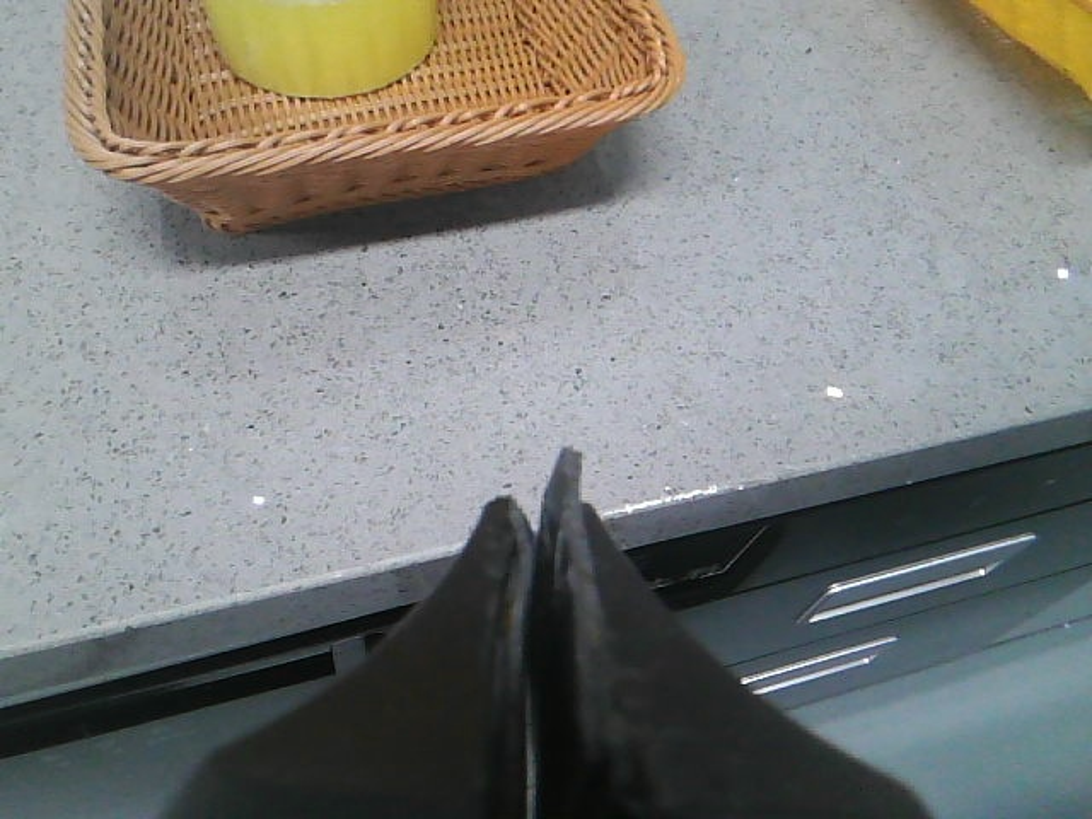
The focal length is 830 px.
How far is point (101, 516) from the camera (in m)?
0.29
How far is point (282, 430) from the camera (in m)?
0.32
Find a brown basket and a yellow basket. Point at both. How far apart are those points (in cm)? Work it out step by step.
Brown basket: pixel (524, 81), depth ≈ 42.3 cm
Yellow basket: pixel (1048, 34), depth ≈ 42.3 cm
Gap across the image ≈ 26.4 cm
Depth gap = 42.3 − 42.3 = 0.0 cm
Straight-line distance = √(gap across the image² + depth gap²) = √(26.4² + 0.0²) = 26.4 cm
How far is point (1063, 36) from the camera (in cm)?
41.2
